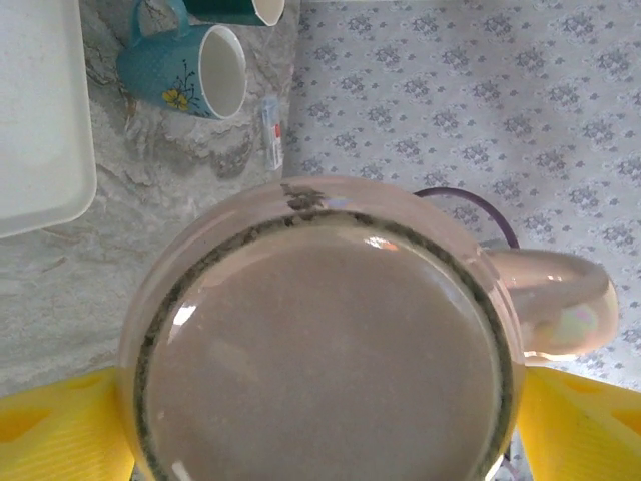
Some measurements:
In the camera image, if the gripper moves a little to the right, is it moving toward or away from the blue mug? Away from.
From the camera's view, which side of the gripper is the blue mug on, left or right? Left.
